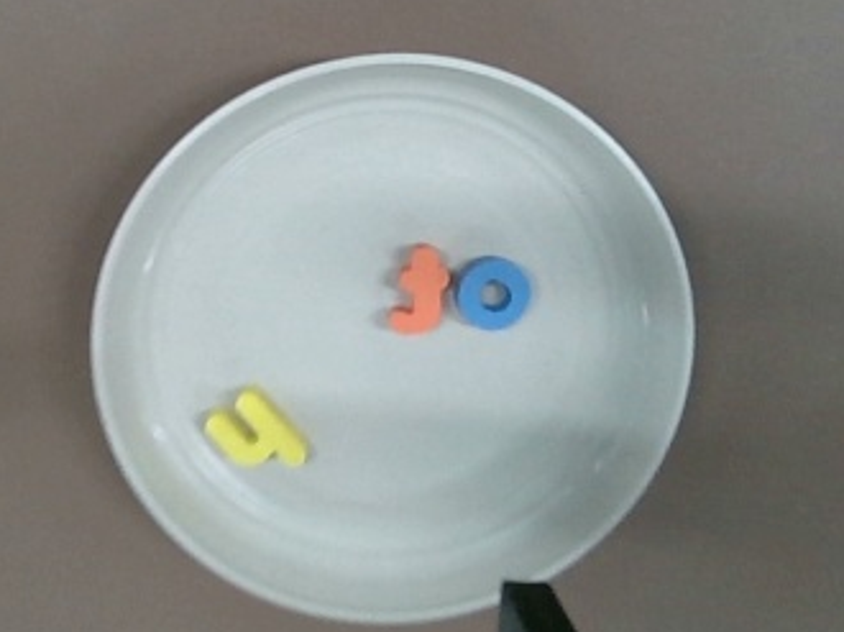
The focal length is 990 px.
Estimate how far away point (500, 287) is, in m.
0.342
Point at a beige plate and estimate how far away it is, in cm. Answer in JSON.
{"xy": [303, 175], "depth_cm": 33.5}
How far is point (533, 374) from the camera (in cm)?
35.0
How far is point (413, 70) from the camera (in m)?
0.313
